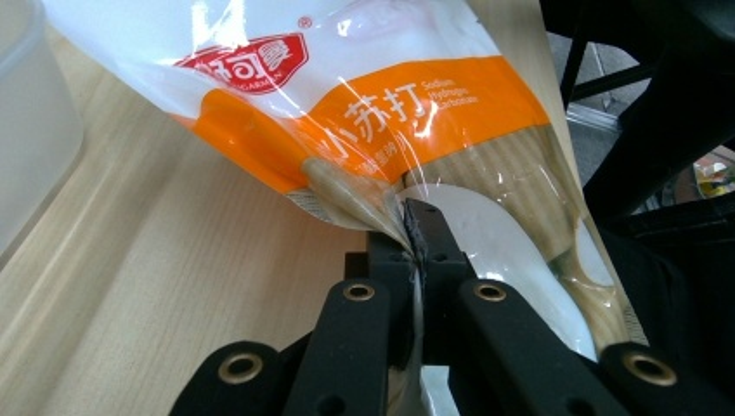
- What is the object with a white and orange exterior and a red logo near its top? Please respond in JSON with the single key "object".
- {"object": "bag"}
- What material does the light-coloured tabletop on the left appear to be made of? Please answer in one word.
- Wood
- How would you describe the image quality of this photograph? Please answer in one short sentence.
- The image is somewhat soft and grainy, with glare on the shiny surfaces.
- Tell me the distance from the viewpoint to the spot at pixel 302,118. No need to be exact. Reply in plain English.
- 0.11 meters or so.
